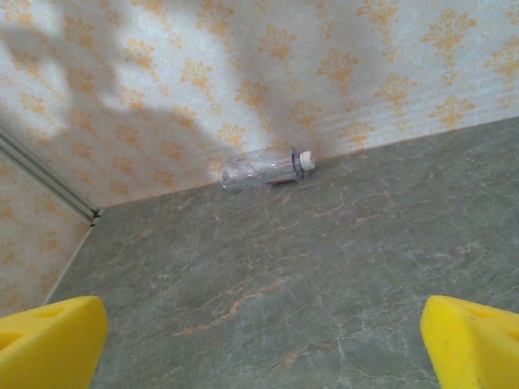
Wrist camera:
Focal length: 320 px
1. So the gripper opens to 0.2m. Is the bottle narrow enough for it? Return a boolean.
True
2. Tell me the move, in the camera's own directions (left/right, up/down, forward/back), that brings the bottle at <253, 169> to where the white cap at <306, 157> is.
0.092m to the right, 0.017m up, 0.048m back
